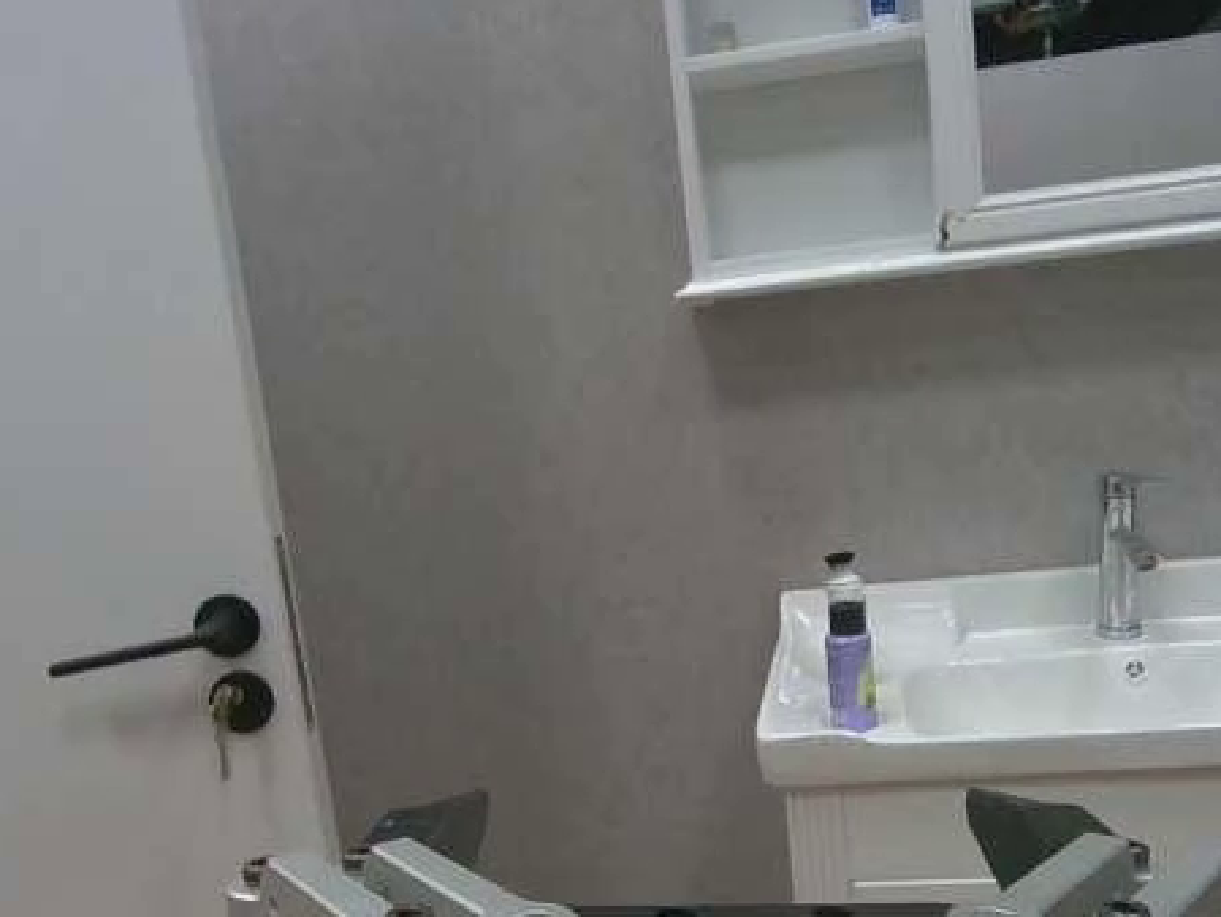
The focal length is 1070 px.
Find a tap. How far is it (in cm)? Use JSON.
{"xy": [1124, 552], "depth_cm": 120.2}
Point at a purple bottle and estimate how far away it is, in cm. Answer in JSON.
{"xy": [847, 614], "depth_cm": 99.3}
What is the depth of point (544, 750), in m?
1.45
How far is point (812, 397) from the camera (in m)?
1.31
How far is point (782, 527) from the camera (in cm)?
134.3
